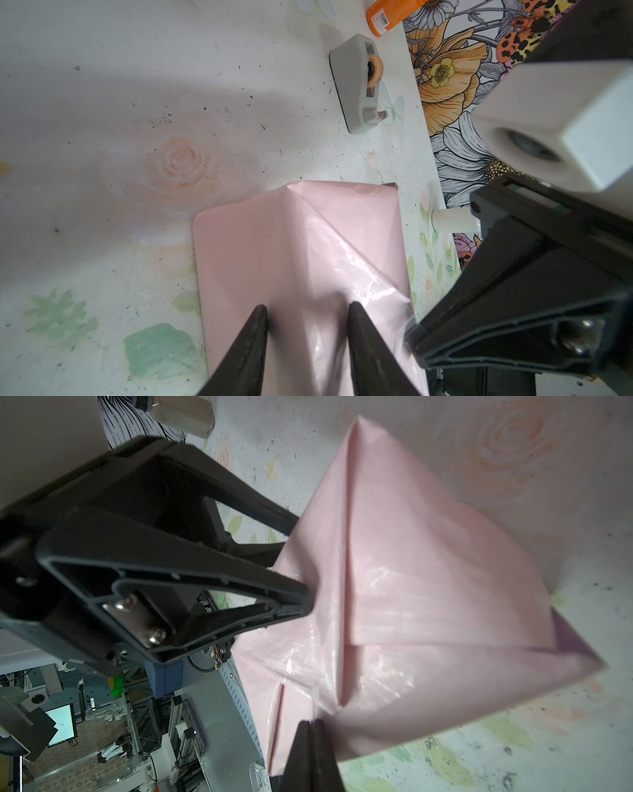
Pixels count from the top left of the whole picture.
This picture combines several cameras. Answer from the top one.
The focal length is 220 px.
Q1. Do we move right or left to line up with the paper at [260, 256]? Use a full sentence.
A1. The side of the gripper that the paper at [260, 256] is on is the left.

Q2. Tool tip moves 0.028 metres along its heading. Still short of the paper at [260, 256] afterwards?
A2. no

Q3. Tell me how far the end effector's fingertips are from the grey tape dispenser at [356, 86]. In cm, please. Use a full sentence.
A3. The grey tape dispenser at [356, 86] is located 29.3 centimetres from the end effector's fingertips.

